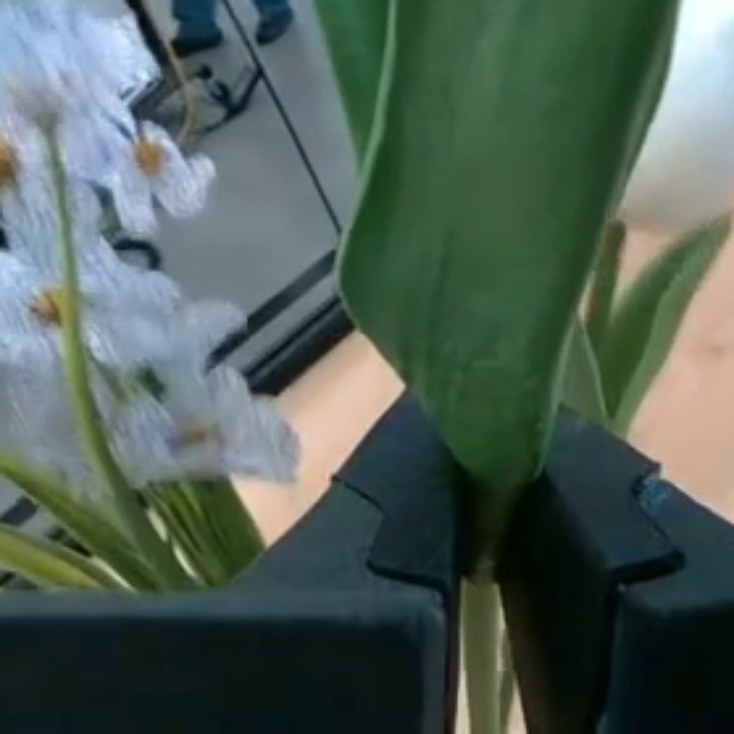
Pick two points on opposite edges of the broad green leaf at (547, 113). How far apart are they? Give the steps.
Real size ≈ 2.3 cm
Edge pixels: (385, 60), (640, 143)
Size in the image = √((640 − 385)² + (143 − 60)²) = 268 px
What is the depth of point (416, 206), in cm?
7.7
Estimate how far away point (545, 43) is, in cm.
6.7
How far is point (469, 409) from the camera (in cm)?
8.1
